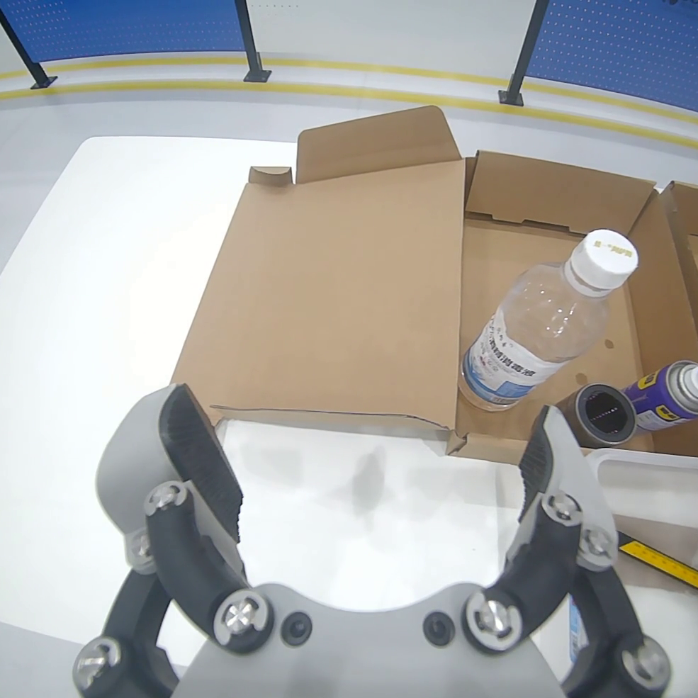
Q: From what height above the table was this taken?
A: Approx. 31.4 cm.
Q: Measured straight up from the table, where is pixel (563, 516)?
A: Approx. 22.7 cm.
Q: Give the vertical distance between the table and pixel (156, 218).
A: Approx. 0.0 cm.
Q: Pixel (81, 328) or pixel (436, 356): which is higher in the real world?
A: Pixel (436, 356).
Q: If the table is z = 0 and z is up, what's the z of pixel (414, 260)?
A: Approx. 5.4 cm.
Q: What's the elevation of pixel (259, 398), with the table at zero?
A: Approx. 2.2 cm.
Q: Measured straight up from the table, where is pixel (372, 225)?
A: Approx. 4.1 cm.
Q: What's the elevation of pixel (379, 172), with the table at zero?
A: Approx. 4.1 cm.
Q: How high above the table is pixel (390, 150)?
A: Approx. 6.1 cm.
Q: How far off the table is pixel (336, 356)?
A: Approx. 3.8 cm.
